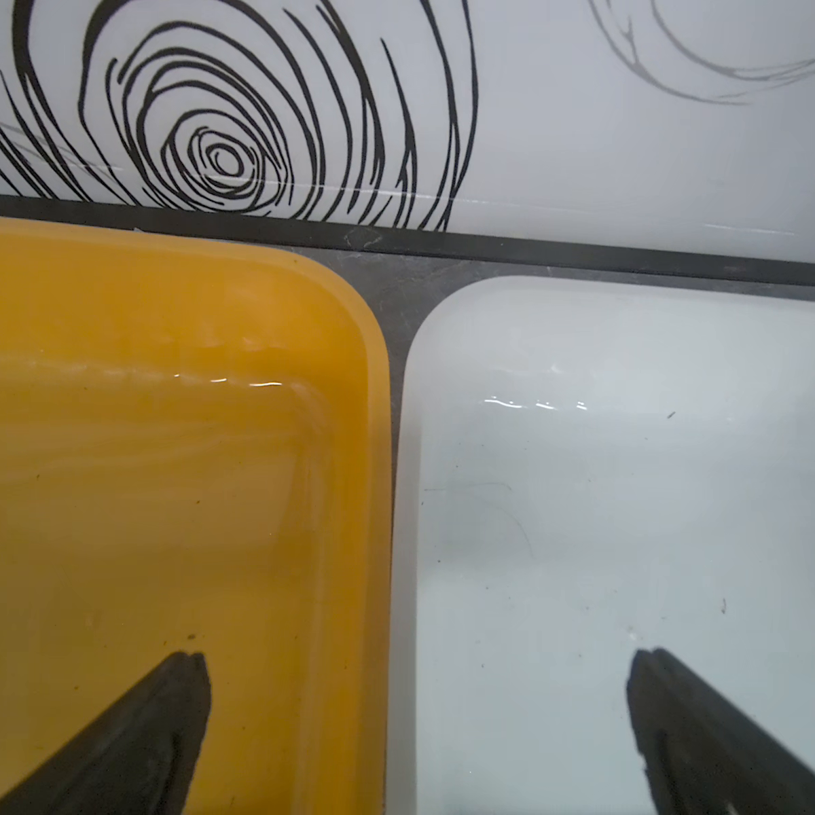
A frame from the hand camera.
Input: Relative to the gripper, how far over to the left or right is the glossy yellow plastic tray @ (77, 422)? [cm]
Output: Left 15.4 cm.
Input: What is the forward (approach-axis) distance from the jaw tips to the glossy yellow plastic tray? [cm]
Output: Approximately 12.1 cm.
